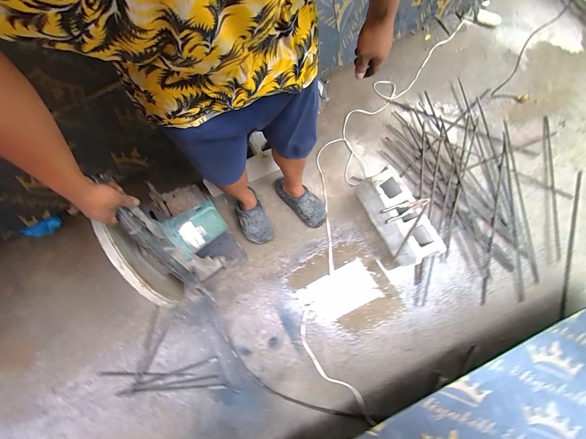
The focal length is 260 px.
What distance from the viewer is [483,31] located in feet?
5.227

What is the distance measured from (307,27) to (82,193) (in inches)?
19.67

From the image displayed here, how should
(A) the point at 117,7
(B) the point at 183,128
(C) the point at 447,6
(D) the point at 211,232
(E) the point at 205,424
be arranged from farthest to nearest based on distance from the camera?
(C) the point at 447,6 → (E) the point at 205,424 → (D) the point at 211,232 → (B) the point at 183,128 → (A) the point at 117,7

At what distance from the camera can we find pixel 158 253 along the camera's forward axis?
0.635m

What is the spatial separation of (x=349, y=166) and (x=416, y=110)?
0.490 metres

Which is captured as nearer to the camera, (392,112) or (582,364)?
(582,364)

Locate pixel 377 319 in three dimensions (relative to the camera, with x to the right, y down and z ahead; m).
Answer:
(0.350, 0.414, 1.070)

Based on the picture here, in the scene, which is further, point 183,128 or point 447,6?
point 447,6

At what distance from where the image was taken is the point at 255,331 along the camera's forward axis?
41.92 inches

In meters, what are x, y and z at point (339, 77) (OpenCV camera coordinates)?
(0.252, -0.772, 1.410)

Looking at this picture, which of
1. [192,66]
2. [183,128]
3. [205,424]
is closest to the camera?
[192,66]

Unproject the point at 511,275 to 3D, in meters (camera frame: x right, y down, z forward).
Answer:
(0.955, 0.247, 1.135)

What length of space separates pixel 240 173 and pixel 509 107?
158.7 cm

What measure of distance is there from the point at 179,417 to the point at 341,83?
1693mm

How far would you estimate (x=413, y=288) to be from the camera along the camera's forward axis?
1113 millimetres

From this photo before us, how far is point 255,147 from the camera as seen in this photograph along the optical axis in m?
1.072

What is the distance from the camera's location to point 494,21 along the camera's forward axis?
1.607 m

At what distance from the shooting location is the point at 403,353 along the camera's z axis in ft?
3.396

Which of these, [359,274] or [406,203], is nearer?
[406,203]

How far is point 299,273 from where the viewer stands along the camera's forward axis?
1.136m

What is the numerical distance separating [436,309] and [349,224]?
19.79 inches

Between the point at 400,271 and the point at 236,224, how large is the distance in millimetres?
758

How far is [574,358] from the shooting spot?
815mm
